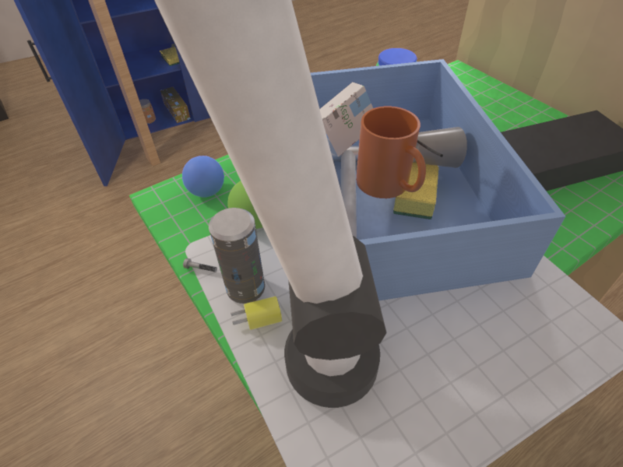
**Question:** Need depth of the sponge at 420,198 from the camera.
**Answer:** about 67.1 centimetres

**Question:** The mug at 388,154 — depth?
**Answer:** about 58.2 centimetres

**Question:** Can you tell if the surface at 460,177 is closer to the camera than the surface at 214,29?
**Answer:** nope

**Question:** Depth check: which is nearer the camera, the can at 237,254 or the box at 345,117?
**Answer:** the can

